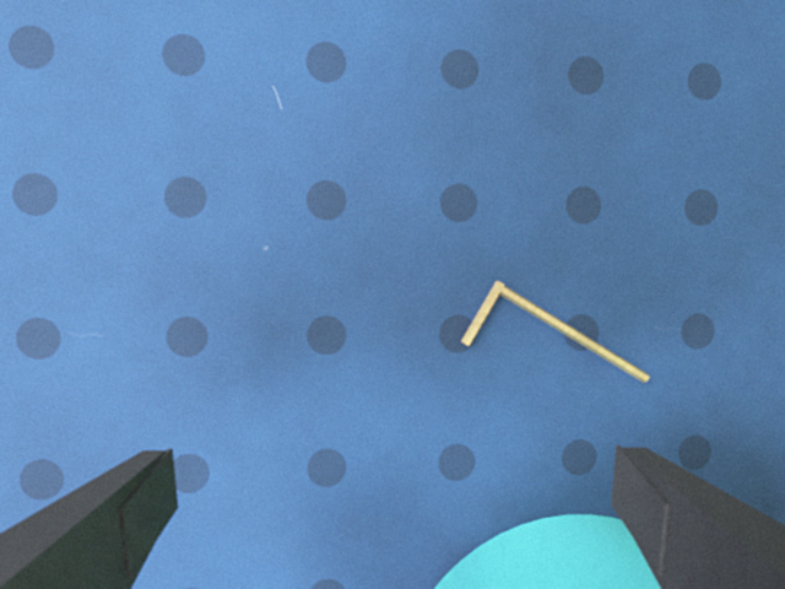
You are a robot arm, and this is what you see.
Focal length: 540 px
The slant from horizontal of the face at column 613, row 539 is 90 deg.
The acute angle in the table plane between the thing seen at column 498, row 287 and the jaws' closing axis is 31 deg.
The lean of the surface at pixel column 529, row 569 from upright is 0 deg.
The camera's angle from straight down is 8 deg.
